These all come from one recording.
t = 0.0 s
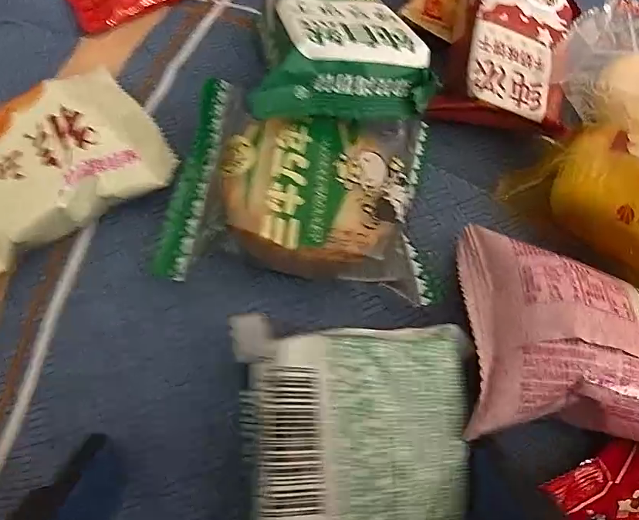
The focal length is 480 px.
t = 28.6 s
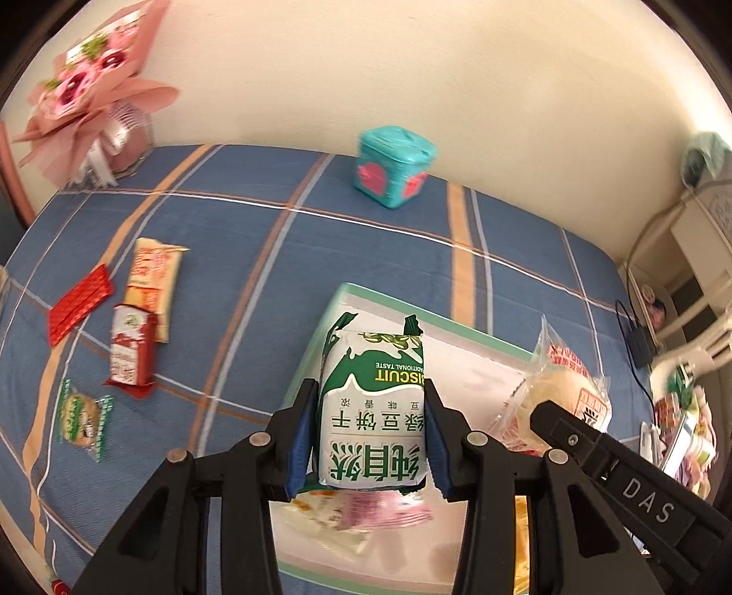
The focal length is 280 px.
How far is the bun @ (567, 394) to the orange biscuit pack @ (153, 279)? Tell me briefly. About 12.9 inches.
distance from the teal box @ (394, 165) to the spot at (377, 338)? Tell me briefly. About 9.9 inches.
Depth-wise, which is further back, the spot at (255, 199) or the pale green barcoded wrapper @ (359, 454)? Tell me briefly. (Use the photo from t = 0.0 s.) The spot at (255, 199).
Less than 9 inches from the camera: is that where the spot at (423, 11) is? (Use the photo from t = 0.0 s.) Yes
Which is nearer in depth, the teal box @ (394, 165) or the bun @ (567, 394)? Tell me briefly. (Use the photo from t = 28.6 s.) The bun sits closer.
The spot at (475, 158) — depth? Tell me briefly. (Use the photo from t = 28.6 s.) Close to 15.4 inches.
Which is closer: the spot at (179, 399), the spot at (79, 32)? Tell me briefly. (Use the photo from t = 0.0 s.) I'd say the spot at (179, 399).
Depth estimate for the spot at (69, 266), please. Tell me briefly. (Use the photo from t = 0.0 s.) Looks like 4.9 inches.
